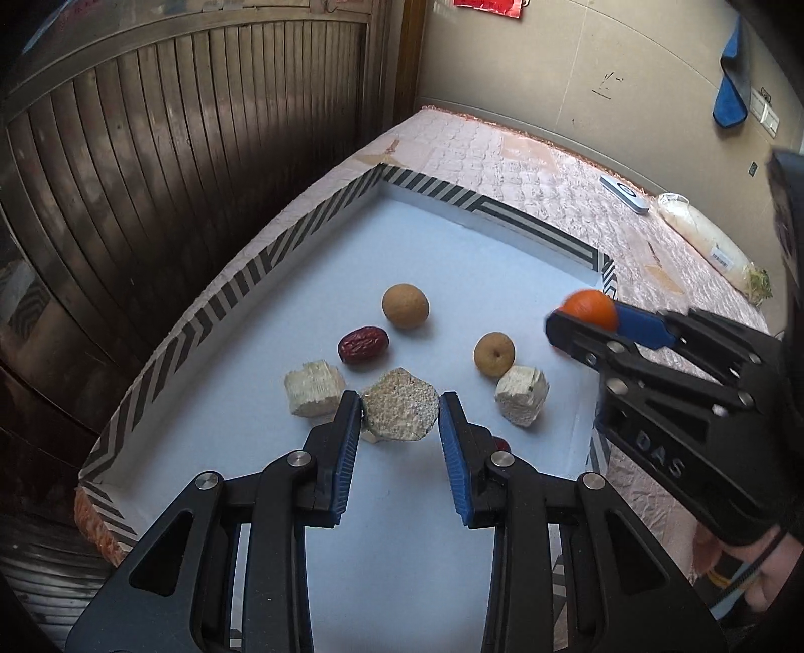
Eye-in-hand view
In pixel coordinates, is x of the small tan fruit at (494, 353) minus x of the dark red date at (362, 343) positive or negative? Positive
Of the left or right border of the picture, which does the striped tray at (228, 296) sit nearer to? Left
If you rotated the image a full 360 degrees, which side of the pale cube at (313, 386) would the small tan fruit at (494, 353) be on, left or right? Right
